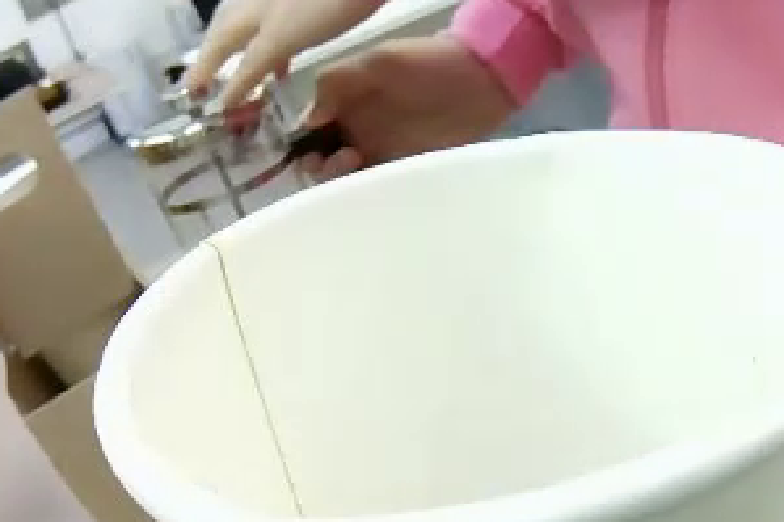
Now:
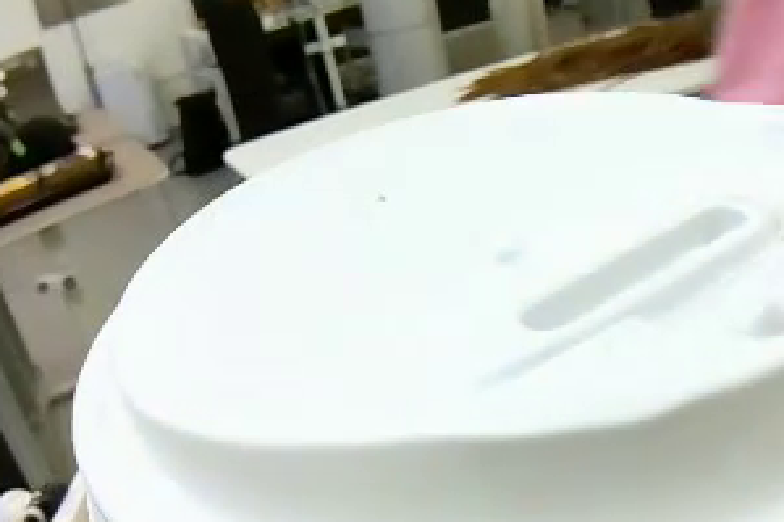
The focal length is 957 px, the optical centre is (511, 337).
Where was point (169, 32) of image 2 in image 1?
[154, 7]
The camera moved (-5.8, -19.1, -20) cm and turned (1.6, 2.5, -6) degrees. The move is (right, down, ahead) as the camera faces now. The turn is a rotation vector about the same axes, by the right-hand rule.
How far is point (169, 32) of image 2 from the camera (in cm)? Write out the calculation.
Same point in image 1: (154, 7)
Lens distortion: too large to triangulate
Estimated depth ≈ 553.7 cm
